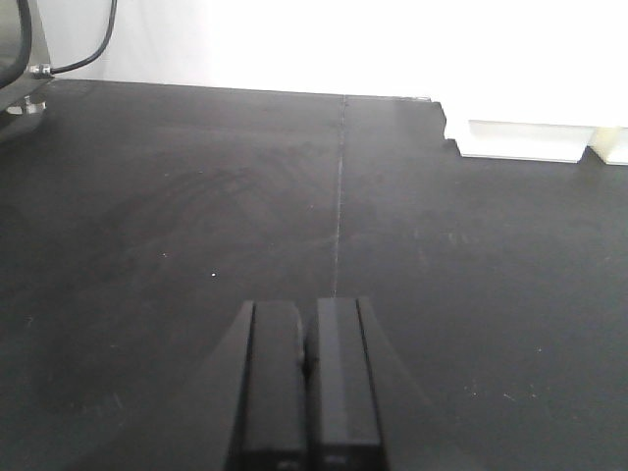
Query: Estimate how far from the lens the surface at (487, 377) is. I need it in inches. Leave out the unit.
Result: 11.5
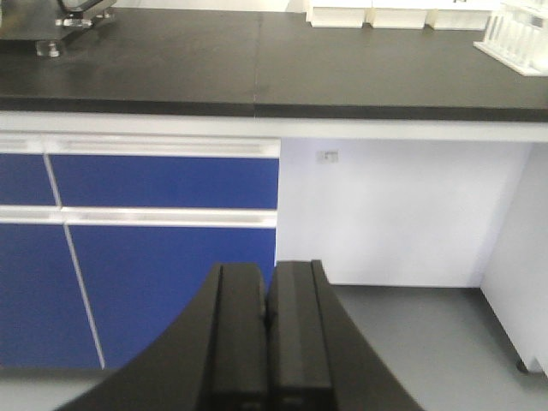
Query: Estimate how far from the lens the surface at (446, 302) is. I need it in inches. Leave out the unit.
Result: 50.4
